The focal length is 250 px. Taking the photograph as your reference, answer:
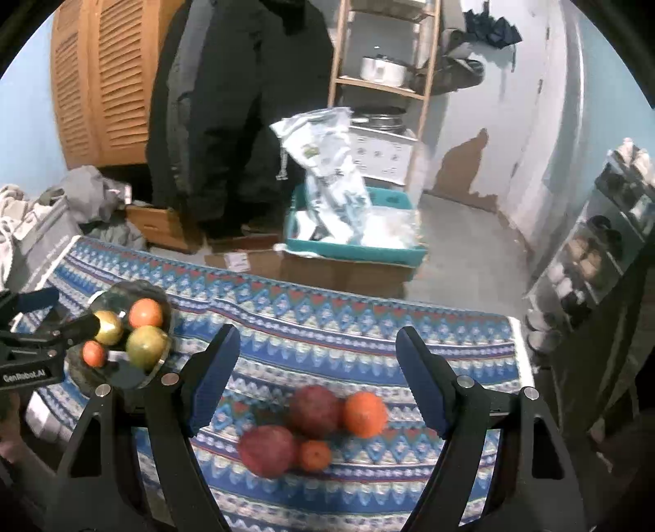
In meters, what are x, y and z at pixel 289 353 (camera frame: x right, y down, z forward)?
(-0.043, 0.137, 0.373)

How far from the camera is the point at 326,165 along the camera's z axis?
0.597 meters

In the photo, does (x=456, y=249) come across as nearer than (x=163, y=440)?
No

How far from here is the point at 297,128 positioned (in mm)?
515

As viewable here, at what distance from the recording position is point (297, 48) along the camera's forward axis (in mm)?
513

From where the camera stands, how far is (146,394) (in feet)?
0.201

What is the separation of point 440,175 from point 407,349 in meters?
1.738

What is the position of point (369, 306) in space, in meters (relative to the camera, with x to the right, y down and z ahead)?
(0.090, 0.072, 0.423)

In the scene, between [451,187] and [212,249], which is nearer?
[212,249]

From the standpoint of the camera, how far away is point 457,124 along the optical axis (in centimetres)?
122.4

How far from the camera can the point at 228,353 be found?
0.326ft

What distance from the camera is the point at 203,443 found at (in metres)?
0.245

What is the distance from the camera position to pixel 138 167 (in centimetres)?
85.3

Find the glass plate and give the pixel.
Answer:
(88, 379)

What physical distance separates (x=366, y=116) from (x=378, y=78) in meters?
0.159

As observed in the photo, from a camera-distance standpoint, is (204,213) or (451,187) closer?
(204,213)

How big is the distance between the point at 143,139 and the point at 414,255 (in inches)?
36.23

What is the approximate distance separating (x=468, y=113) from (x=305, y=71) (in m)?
1.204
